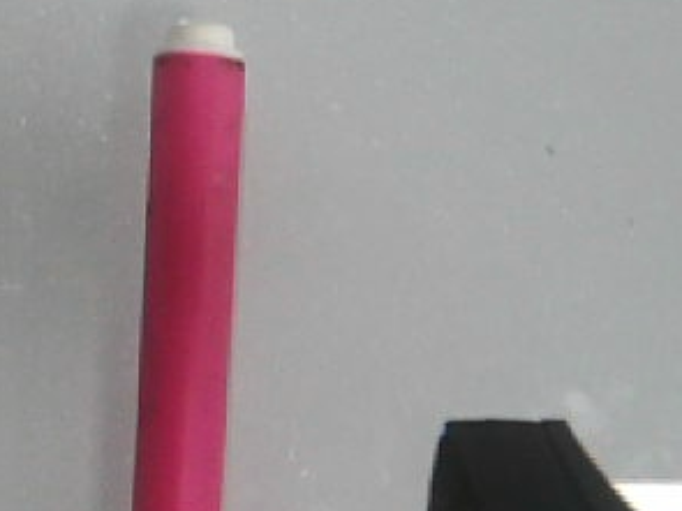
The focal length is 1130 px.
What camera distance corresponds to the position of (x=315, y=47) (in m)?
0.201

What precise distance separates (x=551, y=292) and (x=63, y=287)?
87 millimetres

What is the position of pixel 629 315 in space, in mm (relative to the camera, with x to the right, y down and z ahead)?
(51, 11, 210)

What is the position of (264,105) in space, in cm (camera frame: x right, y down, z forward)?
(-1.3, -2.7, 20.0)

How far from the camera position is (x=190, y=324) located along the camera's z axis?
0.607 ft

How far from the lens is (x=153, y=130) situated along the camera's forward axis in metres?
0.185

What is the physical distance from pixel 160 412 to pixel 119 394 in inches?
0.63

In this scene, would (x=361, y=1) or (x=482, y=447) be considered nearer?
(x=482, y=447)

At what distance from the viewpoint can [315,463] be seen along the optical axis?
0.203 metres

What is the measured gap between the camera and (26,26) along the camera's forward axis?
0.195 metres

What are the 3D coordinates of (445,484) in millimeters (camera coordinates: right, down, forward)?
(10, 22, 111)

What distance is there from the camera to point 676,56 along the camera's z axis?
0.689 ft

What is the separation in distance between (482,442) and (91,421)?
0.343 ft

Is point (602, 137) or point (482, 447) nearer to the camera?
point (482, 447)

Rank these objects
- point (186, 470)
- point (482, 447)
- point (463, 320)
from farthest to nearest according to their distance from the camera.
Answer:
point (463, 320) > point (186, 470) > point (482, 447)

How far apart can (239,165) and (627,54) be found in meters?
0.072

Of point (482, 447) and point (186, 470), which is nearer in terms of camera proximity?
point (482, 447)

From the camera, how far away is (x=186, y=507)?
0.611 feet

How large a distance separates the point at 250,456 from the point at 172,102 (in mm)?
64

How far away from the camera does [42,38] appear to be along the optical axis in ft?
0.640

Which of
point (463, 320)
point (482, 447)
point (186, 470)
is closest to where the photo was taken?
point (482, 447)

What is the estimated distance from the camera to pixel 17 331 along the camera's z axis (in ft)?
0.640

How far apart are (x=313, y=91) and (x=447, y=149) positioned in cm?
2.6
